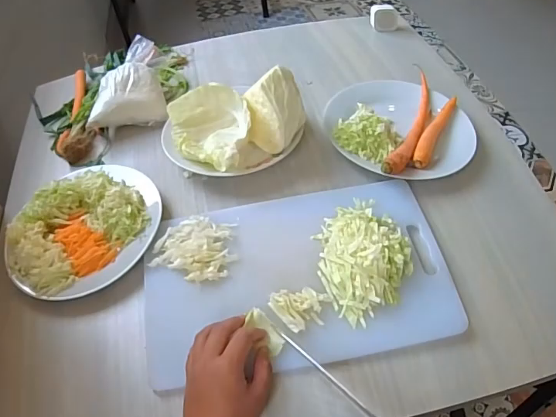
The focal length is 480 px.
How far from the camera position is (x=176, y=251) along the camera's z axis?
552mm

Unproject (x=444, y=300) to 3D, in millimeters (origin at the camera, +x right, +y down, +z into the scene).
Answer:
(188, 95, 504)

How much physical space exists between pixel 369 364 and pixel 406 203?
222mm

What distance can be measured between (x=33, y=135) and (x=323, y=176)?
52.1cm

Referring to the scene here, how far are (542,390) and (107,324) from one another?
25.18 inches

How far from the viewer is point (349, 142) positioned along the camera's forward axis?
648 millimetres

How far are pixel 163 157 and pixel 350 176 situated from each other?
0.274 meters

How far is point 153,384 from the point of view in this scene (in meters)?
0.461

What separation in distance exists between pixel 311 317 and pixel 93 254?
0.279 metres

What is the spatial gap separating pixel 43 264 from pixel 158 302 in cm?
15.9

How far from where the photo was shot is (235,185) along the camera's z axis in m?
0.654

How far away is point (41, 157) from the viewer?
0.733 metres

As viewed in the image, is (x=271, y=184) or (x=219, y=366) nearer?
(x=219, y=366)

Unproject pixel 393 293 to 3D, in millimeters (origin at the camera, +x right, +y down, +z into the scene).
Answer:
(127, 88, 503)

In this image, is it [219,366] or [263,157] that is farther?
[263,157]

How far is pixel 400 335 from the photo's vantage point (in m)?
0.479

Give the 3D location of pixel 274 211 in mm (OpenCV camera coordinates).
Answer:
(-4, 4, 601)

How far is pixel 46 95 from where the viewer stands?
880mm

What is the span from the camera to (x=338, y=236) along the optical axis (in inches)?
21.61

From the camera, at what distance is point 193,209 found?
0.627m
